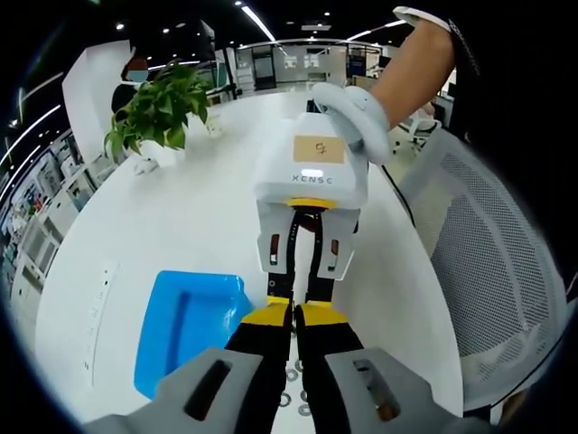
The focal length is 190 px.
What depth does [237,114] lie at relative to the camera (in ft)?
3.042

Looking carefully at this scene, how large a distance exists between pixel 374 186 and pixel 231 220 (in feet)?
0.940

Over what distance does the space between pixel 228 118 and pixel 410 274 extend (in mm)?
1028

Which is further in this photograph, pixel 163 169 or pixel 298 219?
pixel 163 169

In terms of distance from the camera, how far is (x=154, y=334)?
0.496 feet

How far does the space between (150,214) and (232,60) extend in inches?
240.02

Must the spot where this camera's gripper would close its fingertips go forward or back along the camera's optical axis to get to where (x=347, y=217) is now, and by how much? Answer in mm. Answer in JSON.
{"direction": "forward", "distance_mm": 34}

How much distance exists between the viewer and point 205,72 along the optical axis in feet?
13.459

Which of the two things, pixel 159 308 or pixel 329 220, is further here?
pixel 159 308

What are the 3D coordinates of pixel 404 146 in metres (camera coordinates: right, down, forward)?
(1.498, -0.978, 2.146)

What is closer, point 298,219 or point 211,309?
point 298,219

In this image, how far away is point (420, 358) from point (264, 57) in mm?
6780

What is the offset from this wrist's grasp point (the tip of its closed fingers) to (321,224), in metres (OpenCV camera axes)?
(0.019, -0.053, 0.037)

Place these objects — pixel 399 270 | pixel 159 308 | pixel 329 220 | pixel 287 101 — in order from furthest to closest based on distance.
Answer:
pixel 287 101
pixel 399 270
pixel 159 308
pixel 329 220

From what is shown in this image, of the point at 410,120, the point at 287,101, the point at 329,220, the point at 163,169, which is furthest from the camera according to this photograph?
the point at 410,120

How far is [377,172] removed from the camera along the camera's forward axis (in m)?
0.402

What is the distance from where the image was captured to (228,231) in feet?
1.017

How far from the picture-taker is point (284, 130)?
0.095 meters

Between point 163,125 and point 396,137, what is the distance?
2.854 m

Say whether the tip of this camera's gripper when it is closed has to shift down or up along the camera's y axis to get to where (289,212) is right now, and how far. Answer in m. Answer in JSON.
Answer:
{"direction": "up", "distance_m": 0.063}

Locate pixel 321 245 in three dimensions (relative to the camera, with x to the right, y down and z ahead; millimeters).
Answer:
(23, 23, 157)

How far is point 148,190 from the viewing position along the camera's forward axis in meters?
0.445

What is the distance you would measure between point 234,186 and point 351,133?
1.145 ft

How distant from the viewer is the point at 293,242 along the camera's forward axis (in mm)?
164

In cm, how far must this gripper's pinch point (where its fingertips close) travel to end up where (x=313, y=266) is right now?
5.1

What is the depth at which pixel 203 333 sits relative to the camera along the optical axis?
0.614 feet

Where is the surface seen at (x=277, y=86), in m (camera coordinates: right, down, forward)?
(-0.511, -4.271, 5.123)
